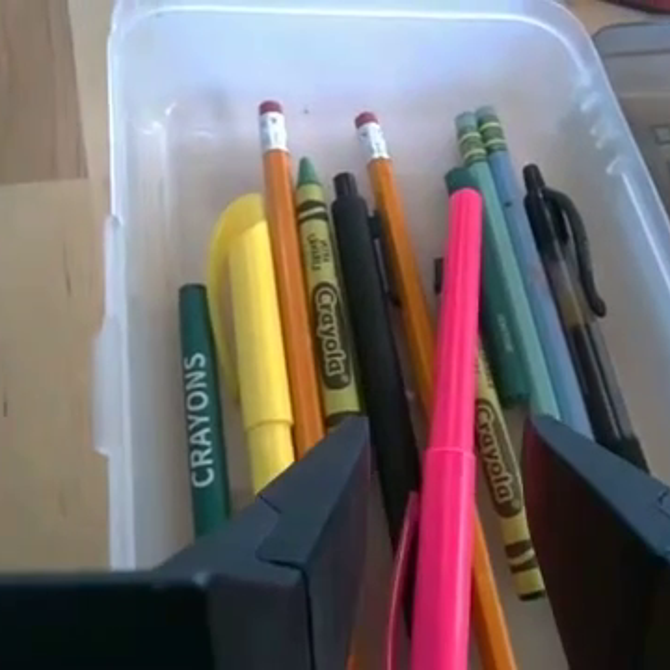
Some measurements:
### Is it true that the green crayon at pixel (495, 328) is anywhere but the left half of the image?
yes

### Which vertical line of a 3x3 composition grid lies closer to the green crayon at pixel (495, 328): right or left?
right

